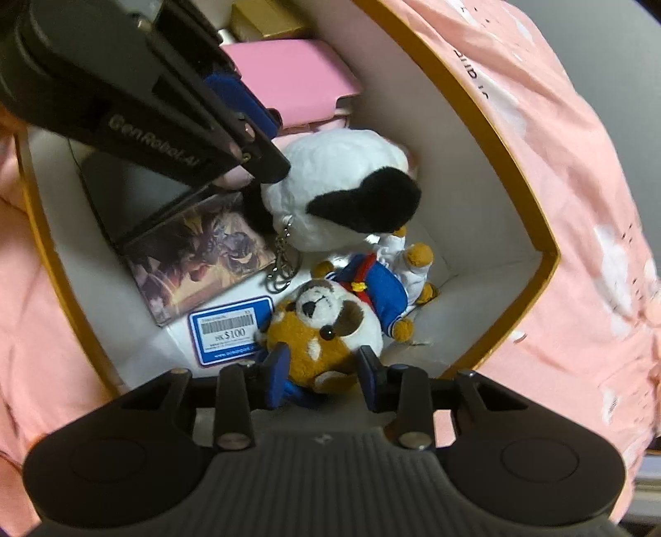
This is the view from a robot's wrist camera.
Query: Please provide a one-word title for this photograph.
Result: Grasping
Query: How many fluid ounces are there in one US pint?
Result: 16 fluid ounces
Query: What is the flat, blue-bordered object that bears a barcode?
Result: A card or tag
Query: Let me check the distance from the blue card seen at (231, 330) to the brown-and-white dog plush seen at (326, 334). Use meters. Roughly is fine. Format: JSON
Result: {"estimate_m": 0.07}
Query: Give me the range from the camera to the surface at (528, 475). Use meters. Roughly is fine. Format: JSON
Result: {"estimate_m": 0.04}
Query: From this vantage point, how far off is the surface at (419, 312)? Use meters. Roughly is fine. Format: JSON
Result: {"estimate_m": 0.22}
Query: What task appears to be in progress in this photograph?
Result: Robotic grippers appear to be reaching into a box to handle plush toys.
